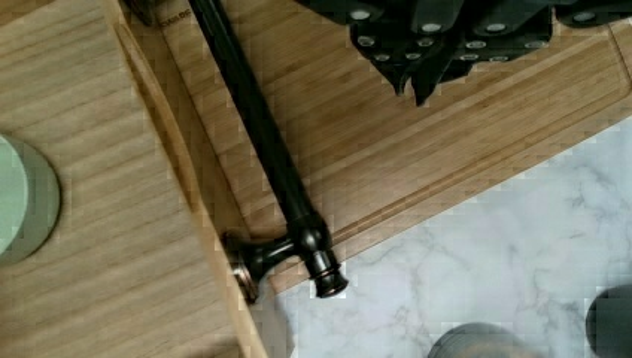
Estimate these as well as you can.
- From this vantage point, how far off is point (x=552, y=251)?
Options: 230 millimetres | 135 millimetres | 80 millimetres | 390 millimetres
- 390 millimetres
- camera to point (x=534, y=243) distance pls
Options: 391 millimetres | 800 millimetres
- 391 millimetres
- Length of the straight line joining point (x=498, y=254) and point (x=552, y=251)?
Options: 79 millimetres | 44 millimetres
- 44 millimetres
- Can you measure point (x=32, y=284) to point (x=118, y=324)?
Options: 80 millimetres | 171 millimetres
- 80 millimetres
